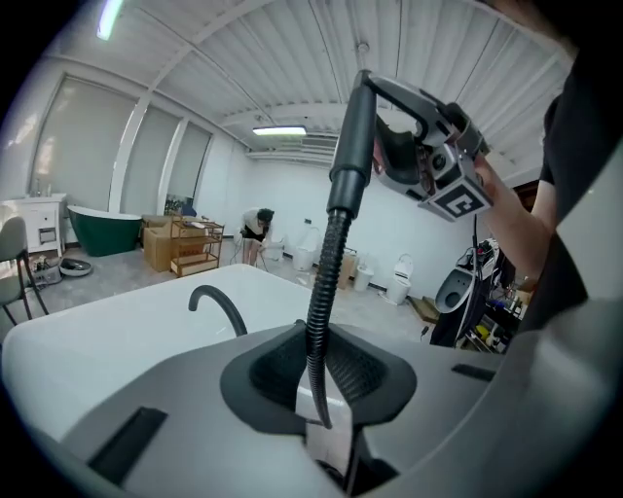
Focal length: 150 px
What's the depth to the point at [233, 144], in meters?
3.16
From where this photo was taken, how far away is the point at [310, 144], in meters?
2.75
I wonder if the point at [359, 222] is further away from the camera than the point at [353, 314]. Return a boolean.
true
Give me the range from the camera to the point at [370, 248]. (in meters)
3.31
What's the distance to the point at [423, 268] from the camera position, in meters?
2.96
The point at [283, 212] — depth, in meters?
3.88
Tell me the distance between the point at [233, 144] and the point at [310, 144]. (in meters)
2.21
